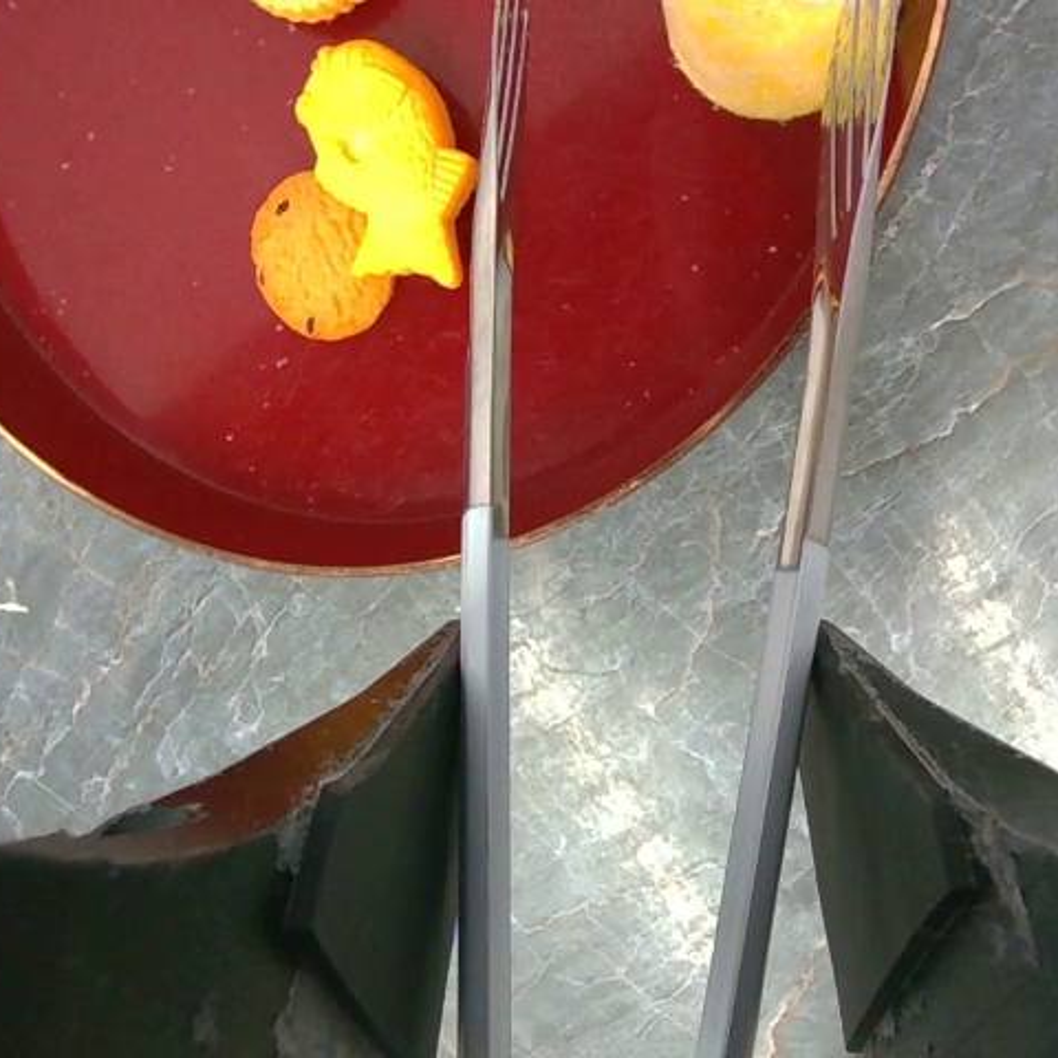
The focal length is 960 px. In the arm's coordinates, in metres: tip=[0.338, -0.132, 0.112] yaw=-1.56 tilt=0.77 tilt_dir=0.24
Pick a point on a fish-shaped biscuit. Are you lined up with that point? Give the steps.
Fish-shaped biscuit: at (380, 144)
Where the gripper would land if lowered vertically: (729, 541)
Error right in the picture: about -0.082 m
Error up in the picture: about 0.098 m
Picture right, in the arm's axes = (cos(yaw), sin(yaw)) = (cos(-1.56), sin(-1.56)) = (0.011, -1.000)
Picture up, in the arm's axes = (-sin(yaw), cos(yaw)) = (1.000, 0.011)
Move = error right * picture right + error up * picture up = -0.082 * (0.011, -1.000) + 0.098 * (1.000, 0.011) = (0.097, 0.083) m
Goal = tip + move = (0.338, -0.132) + (0.097, 0.083) = (0.435, -0.049) m
Distance to move = sqrt(0.097^2 + 0.083^2) = 0.128 m
Lined up (within 0.02 m)? 0.128 >= 0.02, so no
